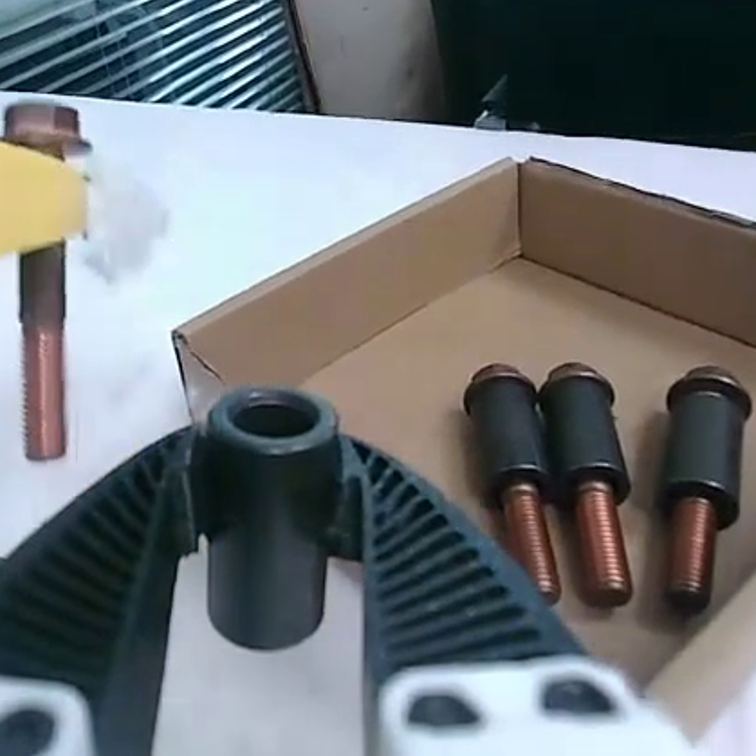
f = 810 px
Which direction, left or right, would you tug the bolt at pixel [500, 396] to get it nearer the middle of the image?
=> left
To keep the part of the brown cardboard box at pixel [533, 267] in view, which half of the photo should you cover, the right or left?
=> left
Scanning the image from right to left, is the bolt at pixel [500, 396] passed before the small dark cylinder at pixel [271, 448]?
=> yes
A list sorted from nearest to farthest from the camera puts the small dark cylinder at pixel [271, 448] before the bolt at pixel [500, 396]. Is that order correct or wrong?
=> correct
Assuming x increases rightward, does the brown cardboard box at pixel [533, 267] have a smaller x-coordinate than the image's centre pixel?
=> no
